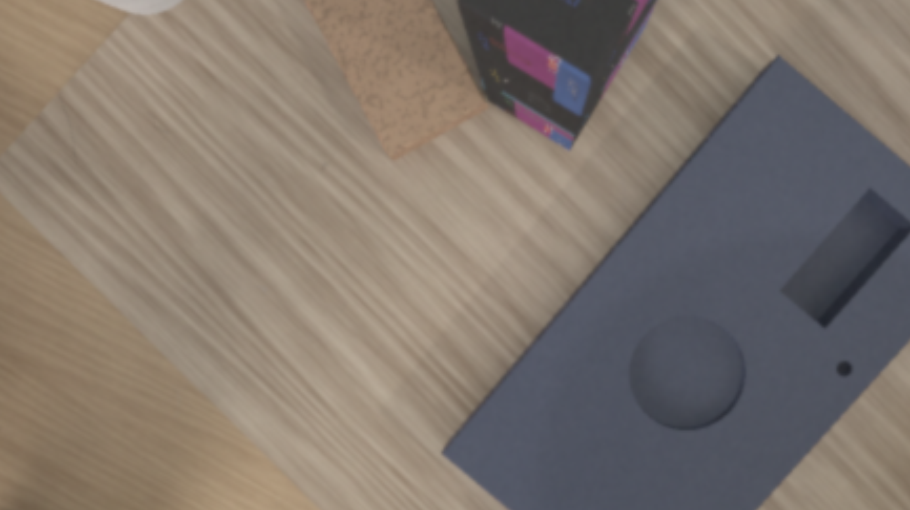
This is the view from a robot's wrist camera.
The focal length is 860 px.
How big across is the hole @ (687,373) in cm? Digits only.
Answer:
3
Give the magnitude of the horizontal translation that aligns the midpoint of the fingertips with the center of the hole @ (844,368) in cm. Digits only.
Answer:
10
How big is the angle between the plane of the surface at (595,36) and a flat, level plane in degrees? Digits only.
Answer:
0
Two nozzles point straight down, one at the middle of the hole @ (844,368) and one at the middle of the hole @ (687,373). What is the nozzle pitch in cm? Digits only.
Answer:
4
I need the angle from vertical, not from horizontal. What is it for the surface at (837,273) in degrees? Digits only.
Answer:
89
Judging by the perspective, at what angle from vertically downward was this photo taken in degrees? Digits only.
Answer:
5
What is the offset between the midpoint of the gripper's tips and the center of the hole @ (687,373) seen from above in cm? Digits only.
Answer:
6
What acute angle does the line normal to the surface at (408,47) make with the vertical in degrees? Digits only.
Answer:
0
